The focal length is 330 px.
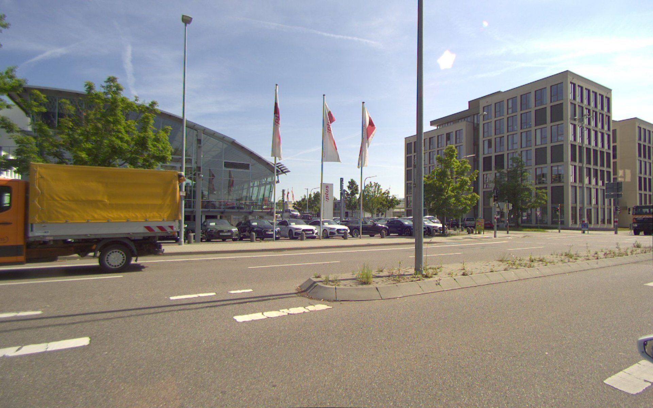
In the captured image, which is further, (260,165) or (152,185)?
(260,165)

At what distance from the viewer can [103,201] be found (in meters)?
8.13

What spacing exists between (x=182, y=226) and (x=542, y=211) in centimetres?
6800

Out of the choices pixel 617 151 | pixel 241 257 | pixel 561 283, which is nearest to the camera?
pixel 561 283

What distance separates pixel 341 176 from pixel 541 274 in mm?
28927

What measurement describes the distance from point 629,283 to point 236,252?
38.4 feet

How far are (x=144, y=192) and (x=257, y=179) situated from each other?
3475cm

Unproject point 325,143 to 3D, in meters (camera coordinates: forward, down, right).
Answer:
(21.09, -3.79, -0.21)

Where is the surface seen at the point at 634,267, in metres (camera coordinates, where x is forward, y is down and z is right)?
(9.00, 1.59, 8.21)

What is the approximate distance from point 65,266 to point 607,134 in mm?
86306

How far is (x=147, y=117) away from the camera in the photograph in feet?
49.7

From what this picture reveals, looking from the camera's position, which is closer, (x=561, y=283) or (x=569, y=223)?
(x=561, y=283)

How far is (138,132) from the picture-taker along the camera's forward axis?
46.4 feet

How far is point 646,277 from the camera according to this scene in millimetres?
7628

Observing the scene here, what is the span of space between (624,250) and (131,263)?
15490 millimetres

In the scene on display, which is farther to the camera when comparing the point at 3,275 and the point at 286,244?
the point at 286,244

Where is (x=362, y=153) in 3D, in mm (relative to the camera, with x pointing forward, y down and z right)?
(22376, -3383, 2238)

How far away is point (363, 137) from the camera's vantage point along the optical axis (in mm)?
22495

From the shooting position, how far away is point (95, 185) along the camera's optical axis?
8051mm

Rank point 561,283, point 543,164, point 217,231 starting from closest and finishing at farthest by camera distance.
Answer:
point 561,283, point 217,231, point 543,164

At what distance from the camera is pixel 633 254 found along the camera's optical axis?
438 inches

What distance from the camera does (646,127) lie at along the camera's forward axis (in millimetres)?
76999

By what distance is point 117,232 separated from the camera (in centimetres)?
834
